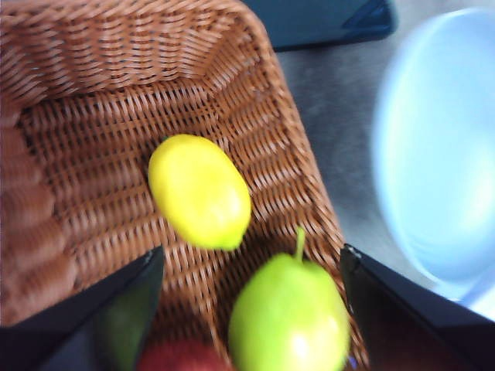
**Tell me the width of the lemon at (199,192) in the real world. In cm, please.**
About 5.2 centimetres.

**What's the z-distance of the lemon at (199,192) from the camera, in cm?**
Roughly 20.5 centimetres from the viewpoint.

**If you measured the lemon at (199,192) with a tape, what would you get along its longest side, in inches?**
3.1 inches end to end.

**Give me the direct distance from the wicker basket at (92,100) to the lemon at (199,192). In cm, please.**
The distance is about 10.3 centimetres.

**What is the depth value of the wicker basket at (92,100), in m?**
About 0.237 metres from the camera.

